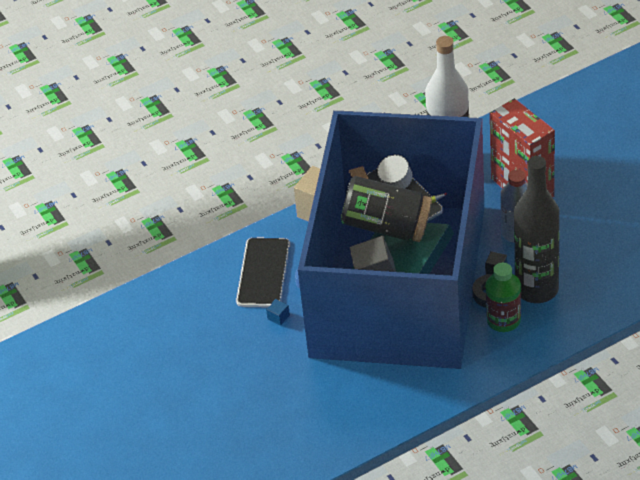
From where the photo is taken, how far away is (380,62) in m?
5.344

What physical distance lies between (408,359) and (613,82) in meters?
0.788

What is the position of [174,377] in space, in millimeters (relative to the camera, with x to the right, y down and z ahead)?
(-246, 232, 3540)

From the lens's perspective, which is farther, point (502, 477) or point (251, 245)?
point (502, 477)

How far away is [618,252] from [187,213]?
1601 millimetres

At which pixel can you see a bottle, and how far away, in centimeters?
[537,237], 347.5 centimeters

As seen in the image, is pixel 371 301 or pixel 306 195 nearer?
pixel 371 301

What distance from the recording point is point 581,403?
4.530 metres

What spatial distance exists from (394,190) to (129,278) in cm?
150.1

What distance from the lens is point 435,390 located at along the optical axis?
3477 mm

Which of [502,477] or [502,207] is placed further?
[502,477]

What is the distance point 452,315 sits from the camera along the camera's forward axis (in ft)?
11.186

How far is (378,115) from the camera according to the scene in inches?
142.77

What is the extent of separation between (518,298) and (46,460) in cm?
82.8

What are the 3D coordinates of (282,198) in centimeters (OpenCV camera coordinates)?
(-9.0, -10.0, 503.2)

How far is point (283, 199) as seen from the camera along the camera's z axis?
5029 mm

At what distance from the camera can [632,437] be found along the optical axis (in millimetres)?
4456

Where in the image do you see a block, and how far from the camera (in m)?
[278, 312], 3.586 m

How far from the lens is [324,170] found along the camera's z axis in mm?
3542
